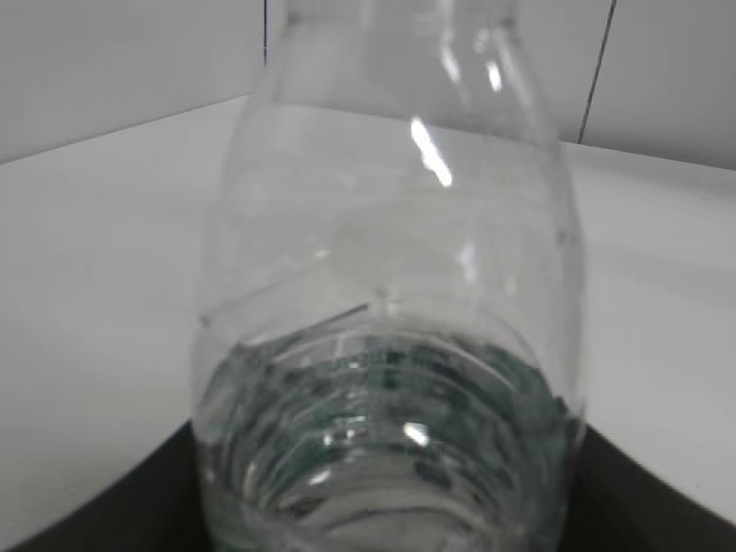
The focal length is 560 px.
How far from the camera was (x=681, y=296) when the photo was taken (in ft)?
1.139

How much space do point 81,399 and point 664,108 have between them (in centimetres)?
63.7

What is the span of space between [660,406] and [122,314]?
0.819 ft

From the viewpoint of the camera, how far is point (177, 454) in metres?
0.089

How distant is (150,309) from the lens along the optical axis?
10.85 inches

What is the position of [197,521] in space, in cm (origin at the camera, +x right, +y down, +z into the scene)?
(-2.5, 3.9, 8.5)

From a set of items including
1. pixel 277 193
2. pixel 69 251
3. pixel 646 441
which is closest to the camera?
pixel 646 441

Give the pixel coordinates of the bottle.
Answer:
[390,289]

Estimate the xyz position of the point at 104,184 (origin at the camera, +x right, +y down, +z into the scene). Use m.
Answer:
(-0.188, -0.052, 0.406)

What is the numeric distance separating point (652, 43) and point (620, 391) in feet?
1.595

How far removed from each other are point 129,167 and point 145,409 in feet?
0.908

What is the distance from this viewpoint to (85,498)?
0.588 ft

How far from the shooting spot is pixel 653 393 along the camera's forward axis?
260 mm

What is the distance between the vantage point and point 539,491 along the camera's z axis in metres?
0.099

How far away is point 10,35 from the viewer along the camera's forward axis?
40.0 cm

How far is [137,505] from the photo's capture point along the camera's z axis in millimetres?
76

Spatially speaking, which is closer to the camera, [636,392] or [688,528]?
[688,528]

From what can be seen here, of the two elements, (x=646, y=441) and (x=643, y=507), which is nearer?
(x=643, y=507)
